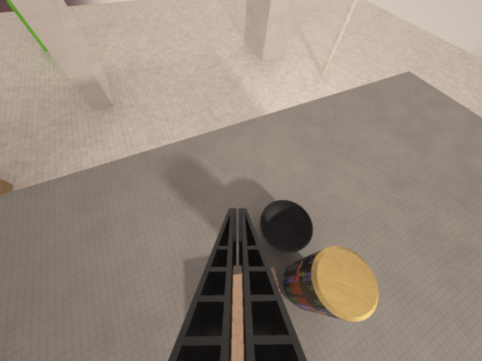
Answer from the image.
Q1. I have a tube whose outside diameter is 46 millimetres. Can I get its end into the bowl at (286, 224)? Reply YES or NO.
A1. YES

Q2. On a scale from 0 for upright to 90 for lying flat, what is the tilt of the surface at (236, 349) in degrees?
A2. 90

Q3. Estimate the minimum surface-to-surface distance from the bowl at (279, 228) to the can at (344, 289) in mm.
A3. 11

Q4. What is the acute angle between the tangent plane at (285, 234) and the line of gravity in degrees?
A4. 90

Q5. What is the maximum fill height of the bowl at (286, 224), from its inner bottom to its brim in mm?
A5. 33

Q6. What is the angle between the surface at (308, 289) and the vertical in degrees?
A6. 0

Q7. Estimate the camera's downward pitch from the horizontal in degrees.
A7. 59

